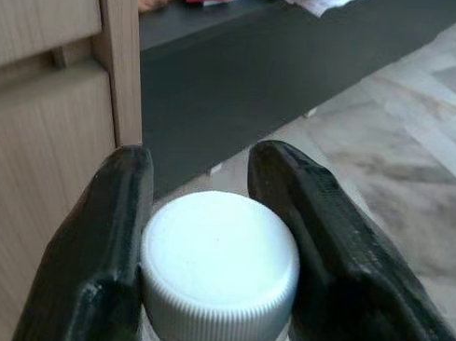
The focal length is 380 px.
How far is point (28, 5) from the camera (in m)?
0.142
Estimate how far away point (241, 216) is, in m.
0.071
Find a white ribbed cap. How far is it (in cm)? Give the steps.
Location: (220, 255)
Edges: (143, 272), (297, 272)
Span in pixels = 297 - 143 = 154 px
Physical span ≈ 2.6 cm
Distance from the camera = focal length * physical span / span in pixels = 380 * 2.6 / 154 = 6.4 cm
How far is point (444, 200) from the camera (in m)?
0.982
